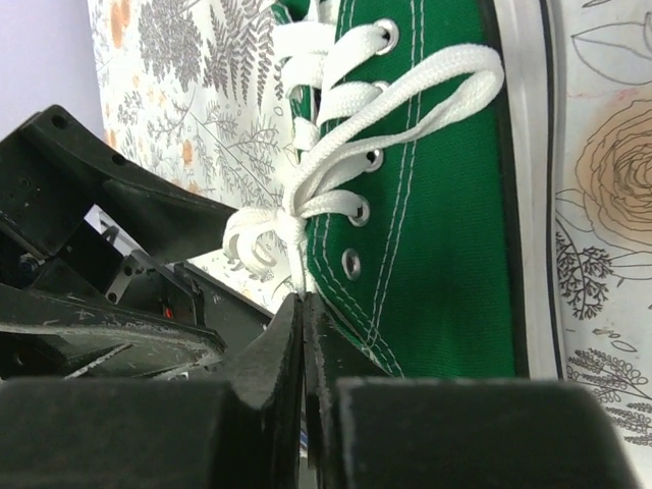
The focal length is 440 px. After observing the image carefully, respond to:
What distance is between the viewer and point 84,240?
0.751ft

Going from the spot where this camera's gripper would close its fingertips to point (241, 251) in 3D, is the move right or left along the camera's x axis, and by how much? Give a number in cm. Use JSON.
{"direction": "left", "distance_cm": 2.3}

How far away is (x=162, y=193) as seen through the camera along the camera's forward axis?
0.214 meters

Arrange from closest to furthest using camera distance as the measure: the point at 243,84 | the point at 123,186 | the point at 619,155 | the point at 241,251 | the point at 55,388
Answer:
the point at 55,388 < the point at 619,155 < the point at 241,251 < the point at 123,186 < the point at 243,84

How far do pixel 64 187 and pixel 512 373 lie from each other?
0.704 ft

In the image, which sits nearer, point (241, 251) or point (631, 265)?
point (631, 265)

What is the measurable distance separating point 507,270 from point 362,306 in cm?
4.3

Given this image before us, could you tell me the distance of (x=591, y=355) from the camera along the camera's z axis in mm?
138

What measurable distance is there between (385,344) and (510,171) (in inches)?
2.42

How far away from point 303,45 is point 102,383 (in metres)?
0.134

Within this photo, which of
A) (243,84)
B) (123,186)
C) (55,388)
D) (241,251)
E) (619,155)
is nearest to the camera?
(55,388)

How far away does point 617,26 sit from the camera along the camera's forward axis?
119 millimetres

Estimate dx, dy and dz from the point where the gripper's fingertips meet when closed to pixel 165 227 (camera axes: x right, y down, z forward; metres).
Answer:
(-0.077, -0.029, 0.079)

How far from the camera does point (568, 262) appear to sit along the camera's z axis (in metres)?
0.139

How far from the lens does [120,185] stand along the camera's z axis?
21.3 cm

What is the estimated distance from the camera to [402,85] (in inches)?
4.71

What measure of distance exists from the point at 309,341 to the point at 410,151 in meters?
0.064

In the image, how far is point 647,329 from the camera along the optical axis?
125 millimetres

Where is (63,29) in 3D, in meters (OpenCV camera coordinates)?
(-0.368, -0.302, 0.599)

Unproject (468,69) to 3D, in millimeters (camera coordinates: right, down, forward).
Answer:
(37, -45, 115)

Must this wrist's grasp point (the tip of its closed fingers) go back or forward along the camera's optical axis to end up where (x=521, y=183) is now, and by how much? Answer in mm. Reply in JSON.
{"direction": "back", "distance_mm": 26}

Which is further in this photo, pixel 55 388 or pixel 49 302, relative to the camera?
pixel 49 302

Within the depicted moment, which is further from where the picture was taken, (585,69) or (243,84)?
(243,84)

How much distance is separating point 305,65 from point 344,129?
3.4cm

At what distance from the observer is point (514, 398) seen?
0.034 meters

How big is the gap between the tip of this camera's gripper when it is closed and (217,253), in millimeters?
212

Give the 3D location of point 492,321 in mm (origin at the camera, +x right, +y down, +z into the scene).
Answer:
(47, 22, 126)
